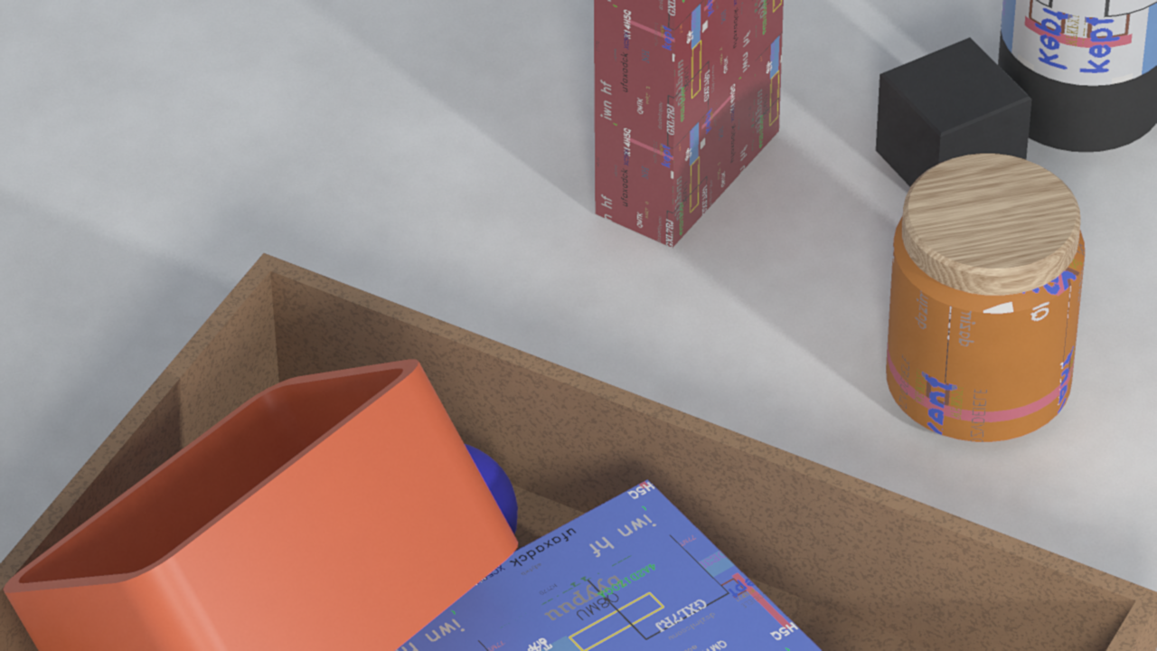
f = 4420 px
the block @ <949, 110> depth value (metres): 1.9
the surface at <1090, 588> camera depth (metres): 1.7
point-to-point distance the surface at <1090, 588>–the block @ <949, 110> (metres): 0.3
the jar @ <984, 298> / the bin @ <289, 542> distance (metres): 0.3
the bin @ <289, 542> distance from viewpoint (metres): 1.6
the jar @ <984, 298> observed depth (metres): 1.8
